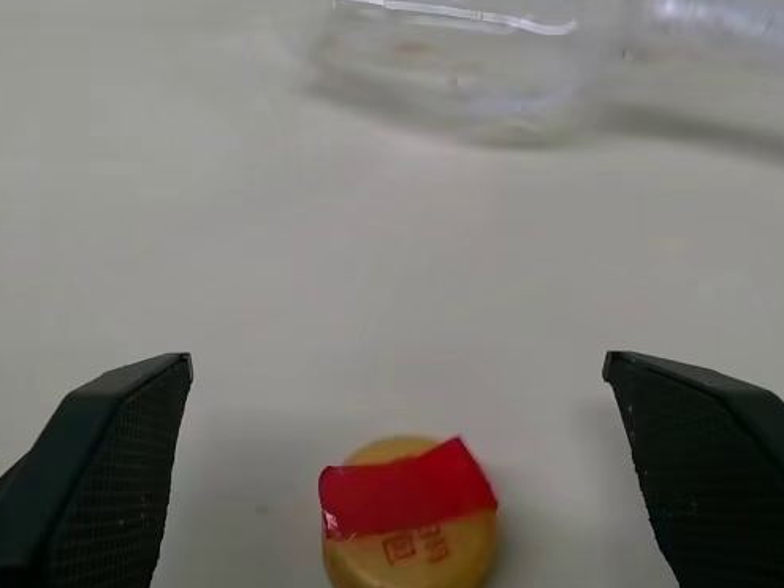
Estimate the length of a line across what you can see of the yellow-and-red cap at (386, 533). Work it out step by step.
Actual size ≈ 3.0 cm
Edges: (322, 533), (498, 533)
Size in the image = 498 - 322 = 176 px
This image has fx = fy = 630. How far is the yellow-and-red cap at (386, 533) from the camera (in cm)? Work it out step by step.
Depth = focal length * actual size / size in the image = 630 * 3.0 / 176 = 10.7 cm
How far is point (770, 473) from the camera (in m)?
0.066
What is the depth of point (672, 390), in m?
0.085
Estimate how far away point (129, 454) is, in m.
0.075
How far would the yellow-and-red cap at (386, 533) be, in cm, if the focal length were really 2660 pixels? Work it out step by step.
Depth = focal length * actual size / size in the image = 2660 * 3.0 / 176 = 45.3 cm
